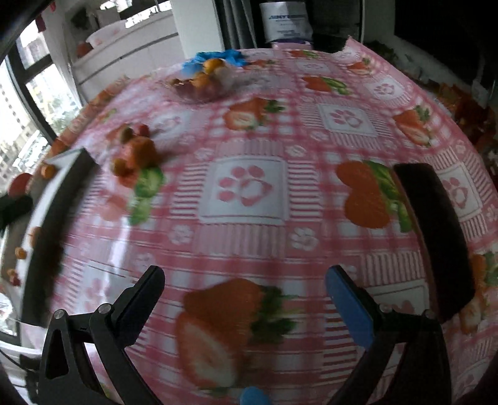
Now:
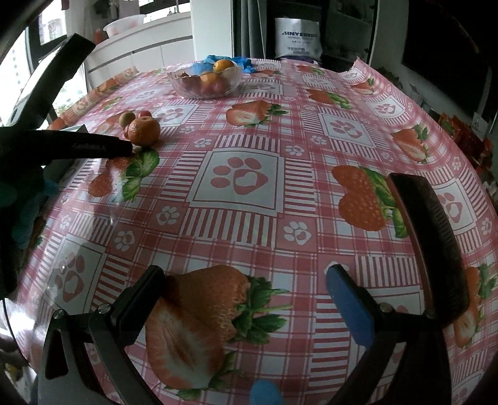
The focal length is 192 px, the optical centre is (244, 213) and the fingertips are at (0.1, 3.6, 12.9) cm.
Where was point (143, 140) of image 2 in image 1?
[142, 162]
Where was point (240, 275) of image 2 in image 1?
[253, 286]
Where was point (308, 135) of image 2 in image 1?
[309, 132]
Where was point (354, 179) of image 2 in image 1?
[358, 175]
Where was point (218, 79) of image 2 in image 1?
[210, 82]
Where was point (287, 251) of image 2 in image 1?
[296, 259]
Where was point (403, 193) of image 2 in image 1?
[407, 185]
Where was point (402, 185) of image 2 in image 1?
[406, 176]
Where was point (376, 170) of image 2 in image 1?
[379, 162]
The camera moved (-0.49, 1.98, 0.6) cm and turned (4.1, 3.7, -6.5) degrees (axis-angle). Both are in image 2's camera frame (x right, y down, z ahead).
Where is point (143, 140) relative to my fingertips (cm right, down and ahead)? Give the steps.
Same point in image 1: (142, 162)
Lens distortion: too large to triangulate
Depth ~ 17.9 cm
Right of the camera ~ -11.0 cm
Down from the camera ~ -8.0 cm
From the fingertips = (right, down, depth) - fingertips = (-11.0, -8.0, 17.9) - (0.1, 3.6, 12.9) = (-11.1, -11.6, 5.0) cm
Between the fingers? no
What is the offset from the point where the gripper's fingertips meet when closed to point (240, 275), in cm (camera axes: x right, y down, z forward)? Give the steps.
Same point in image 1: (253, 286)
Lens distortion: small
Corrected for the turn = (253, 286) rotated by (-4.1, -3.7, 6.5) degrees = (231, 302)
Disparity in y = 302 - 275 = 27 px
Pixels from centre = 302 - 213 = 89 px
Depth = (focal length * move down - pixels from centre * move ahead) / disparity = (192 * 1.98 - 89 * 0.6) / 27 = (380.16 - 53.4) / 27 = 326.76 / 27 = 12.1 cm
Right of the camera ~ -0.3 cm
Down from the camera ~ 4.1 cm
From the fingertips = (right, down, depth) - fingertips = (-0.3, 4.1, 12.1) - (0.1, 3.6, 12.9) = (-0.4, 0.5, -0.8) cm
Between the fingers? yes
